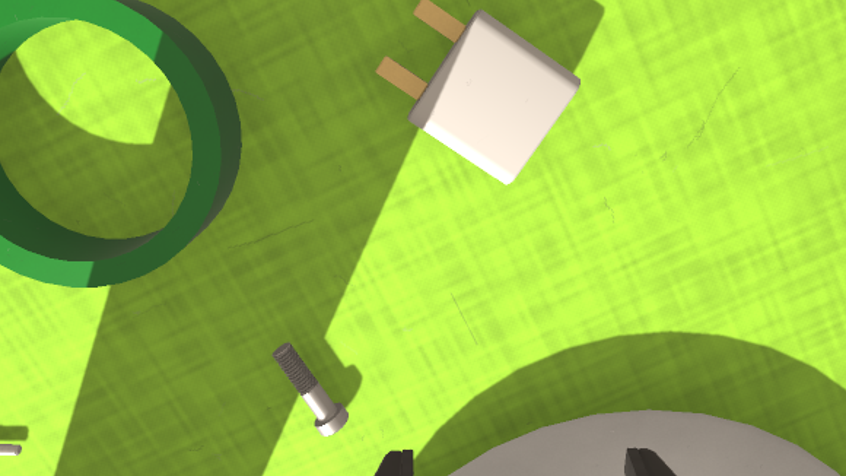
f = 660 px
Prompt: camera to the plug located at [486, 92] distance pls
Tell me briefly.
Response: The camera is 0.208 m from the plug located at [486, 92].

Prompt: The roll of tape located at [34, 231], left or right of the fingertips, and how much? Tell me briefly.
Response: For the roll of tape located at [34, 231]: 0.148 m left.

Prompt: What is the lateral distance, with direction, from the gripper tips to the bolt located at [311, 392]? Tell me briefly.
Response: Estimate: 0.058 m left.

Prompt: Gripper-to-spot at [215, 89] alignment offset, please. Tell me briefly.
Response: 0.082 m left and 0.031 m up should do it.

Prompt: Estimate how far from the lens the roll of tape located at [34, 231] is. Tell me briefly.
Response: Roughly 0.221 m.

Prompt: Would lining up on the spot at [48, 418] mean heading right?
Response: no

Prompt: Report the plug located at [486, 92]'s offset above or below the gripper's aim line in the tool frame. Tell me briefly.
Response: Go 0.030 m up.

